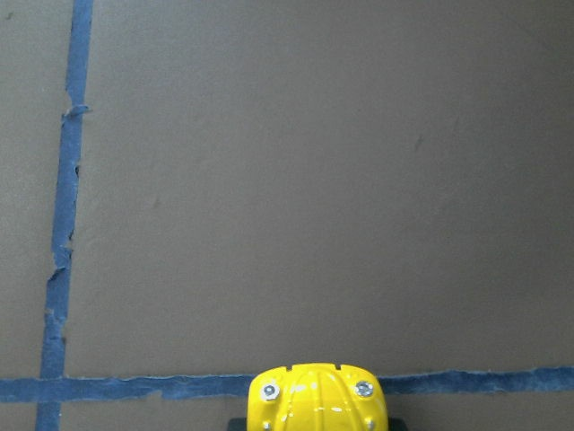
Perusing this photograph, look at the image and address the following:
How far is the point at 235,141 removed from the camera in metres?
0.199

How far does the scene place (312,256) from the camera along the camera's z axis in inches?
7.34

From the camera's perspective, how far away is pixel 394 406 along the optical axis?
0.173m

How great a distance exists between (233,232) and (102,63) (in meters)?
0.109

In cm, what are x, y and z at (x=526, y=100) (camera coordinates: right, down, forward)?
(11.6, -5.7, 20.2)

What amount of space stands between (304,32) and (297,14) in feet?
0.037

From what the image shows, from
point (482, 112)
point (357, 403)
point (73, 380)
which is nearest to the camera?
point (357, 403)

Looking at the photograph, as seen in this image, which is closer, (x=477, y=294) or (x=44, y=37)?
(x=477, y=294)

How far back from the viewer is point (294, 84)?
20.5 cm

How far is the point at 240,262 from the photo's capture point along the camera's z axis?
7.33 inches

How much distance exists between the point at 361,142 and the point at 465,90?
58mm

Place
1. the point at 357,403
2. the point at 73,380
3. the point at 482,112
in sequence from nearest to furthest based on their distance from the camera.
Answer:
1. the point at 357,403
2. the point at 73,380
3. the point at 482,112

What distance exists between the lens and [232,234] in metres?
0.189

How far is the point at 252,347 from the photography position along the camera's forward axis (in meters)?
0.178

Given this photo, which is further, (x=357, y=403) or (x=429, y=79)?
(x=429, y=79)

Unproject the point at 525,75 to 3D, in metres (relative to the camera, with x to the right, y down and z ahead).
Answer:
(0.117, -0.070, 0.205)

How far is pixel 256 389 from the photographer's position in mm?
141

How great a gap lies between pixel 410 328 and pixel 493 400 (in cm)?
4.4

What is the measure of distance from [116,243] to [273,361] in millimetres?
88

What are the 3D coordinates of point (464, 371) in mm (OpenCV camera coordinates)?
(74, 65, 175)

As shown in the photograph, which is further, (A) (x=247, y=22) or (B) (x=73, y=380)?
(A) (x=247, y=22)

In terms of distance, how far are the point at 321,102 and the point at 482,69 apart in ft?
0.268

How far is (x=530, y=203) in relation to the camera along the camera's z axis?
0.191 m
